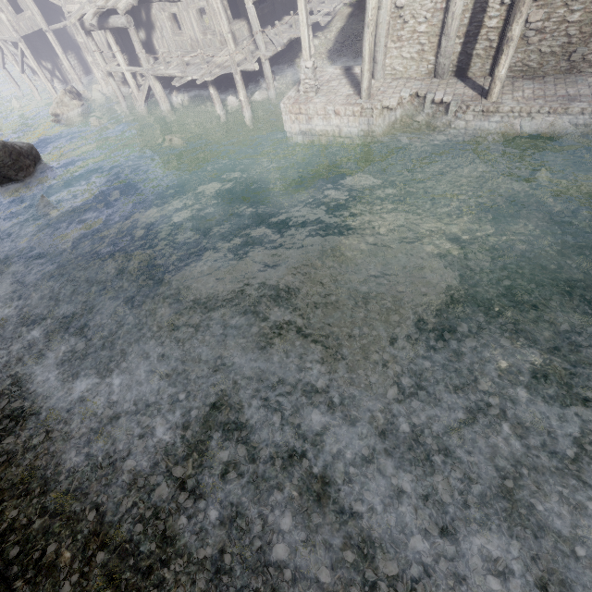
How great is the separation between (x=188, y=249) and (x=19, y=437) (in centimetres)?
680

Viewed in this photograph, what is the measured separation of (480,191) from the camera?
9898mm

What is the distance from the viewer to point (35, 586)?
4723mm

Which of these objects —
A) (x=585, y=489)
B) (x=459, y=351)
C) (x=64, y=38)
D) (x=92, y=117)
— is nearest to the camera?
(x=585, y=489)

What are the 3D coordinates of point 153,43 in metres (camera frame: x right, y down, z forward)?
(-9.06, -15.98, 18.77)

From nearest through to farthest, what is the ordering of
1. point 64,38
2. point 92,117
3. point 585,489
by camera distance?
point 585,489 → point 92,117 → point 64,38

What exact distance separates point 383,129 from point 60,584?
1608 cm

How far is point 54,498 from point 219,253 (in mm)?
7363

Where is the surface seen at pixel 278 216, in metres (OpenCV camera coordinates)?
(-0.64, -2.97, 11.10)

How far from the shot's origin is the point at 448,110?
11555 millimetres

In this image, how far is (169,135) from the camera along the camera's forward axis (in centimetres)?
1638

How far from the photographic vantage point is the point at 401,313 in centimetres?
762

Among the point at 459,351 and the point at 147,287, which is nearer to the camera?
the point at 459,351

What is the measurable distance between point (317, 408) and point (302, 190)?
28.4ft

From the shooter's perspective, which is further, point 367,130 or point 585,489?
point 367,130

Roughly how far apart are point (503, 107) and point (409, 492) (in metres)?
12.5

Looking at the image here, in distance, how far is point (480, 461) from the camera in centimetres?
533

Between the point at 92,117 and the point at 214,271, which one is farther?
the point at 92,117

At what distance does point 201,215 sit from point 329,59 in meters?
13.7

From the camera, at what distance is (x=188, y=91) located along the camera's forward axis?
64.0 ft

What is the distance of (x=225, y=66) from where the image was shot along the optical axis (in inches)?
615

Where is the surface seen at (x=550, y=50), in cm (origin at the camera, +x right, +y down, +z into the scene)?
(939, -905, 1091)

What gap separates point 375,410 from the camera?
617 centimetres
